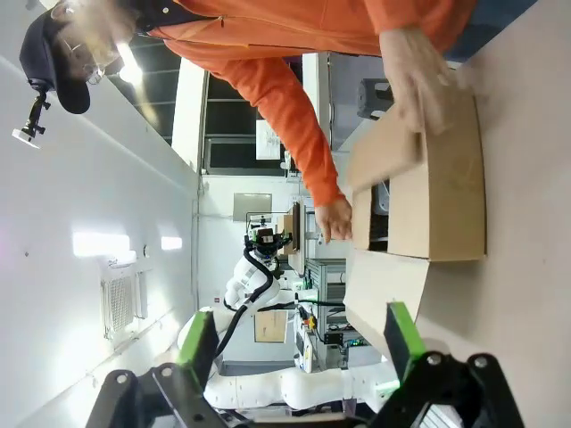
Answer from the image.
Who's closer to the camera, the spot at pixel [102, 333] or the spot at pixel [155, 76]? The nearer to the camera, of the spot at pixel [102, 333] and the spot at pixel [155, 76], is the spot at pixel [102, 333].
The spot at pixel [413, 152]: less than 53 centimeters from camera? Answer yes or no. yes
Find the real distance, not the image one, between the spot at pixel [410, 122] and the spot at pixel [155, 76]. The segment joining the spot at pixel [410, 122] and the spot at pixel [155, 76] has a length of 608 centimeters.
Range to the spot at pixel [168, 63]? Seen from the camera, the spot at pixel [168, 63] lies at a depth of 525 centimeters.
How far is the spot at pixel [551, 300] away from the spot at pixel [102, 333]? The distance from the spot at pixel [551, 300] to the spot at pixel [102, 333] is 287 centimeters.
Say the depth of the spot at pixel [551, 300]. The image puts the spot at pixel [551, 300] at a depth of 27 centimeters.
